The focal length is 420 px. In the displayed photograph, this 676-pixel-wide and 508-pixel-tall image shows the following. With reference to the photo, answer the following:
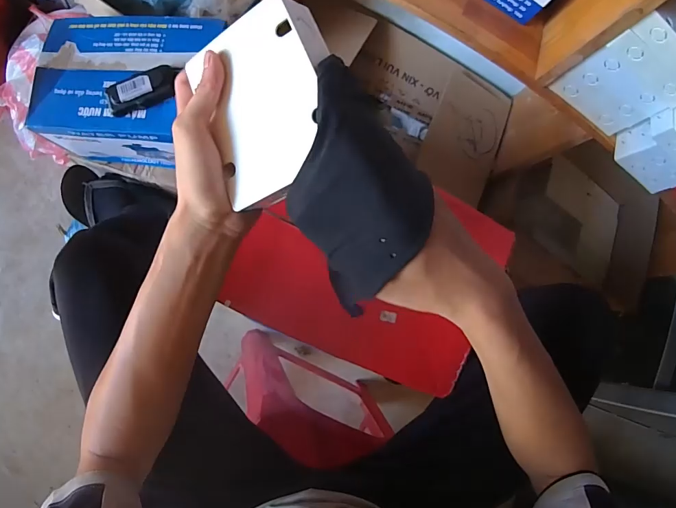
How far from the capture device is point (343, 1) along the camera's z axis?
705 mm

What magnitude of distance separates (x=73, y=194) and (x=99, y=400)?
0.638 meters

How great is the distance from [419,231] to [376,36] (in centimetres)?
63.2

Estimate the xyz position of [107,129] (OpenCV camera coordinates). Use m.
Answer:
(-0.348, -0.181, 0.550)

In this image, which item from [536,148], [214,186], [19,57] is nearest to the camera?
[214,186]

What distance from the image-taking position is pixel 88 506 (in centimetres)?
22.4

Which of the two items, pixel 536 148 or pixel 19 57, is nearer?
pixel 536 148

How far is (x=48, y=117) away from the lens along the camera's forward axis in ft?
1.698

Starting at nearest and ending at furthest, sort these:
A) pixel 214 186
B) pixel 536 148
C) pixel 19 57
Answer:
pixel 214 186 → pixel 536 148 → pixel 19 57

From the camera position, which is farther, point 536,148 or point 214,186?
point 536,148

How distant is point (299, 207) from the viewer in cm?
26.2

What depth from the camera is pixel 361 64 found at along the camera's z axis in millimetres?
756

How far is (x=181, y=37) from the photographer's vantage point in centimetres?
55.3

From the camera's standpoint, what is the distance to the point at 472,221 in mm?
510

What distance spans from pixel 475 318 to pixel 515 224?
1.596 ft

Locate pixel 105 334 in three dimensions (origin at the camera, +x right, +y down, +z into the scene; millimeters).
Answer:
(-206, 78, 336)

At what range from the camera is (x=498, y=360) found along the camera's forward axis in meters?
0.294

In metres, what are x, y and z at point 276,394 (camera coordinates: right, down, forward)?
(-0.090, 0.216, 0.619)

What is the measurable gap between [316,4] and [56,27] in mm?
486

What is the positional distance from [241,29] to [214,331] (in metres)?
0.857

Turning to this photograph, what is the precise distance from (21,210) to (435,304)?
1.142m

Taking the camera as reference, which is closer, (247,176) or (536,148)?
(247,176)

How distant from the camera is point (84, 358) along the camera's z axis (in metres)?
0.342
